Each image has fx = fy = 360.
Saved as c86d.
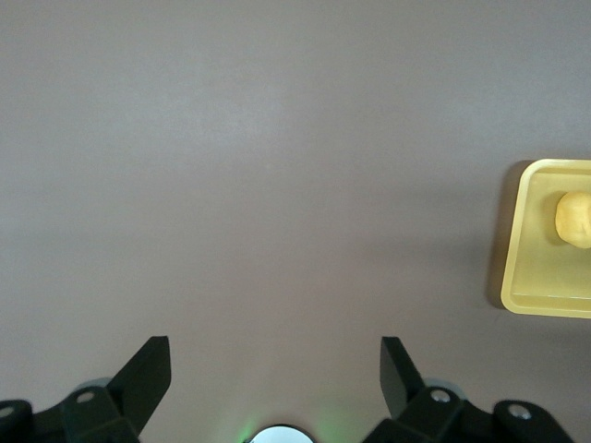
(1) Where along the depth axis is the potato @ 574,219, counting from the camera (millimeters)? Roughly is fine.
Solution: 542 mm
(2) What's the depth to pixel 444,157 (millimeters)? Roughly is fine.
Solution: 587 mm
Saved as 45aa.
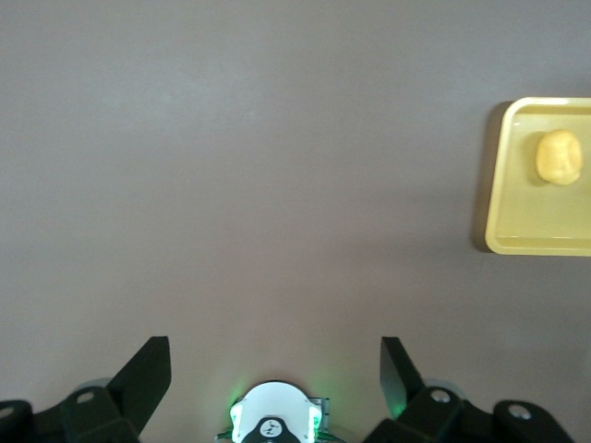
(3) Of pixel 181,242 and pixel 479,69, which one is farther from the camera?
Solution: pixel 181,242
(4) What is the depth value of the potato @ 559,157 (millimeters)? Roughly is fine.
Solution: 553 mm
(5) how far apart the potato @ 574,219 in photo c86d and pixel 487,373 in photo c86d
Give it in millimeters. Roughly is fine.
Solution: 312 mm
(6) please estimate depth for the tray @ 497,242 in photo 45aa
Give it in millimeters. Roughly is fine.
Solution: 623 mm
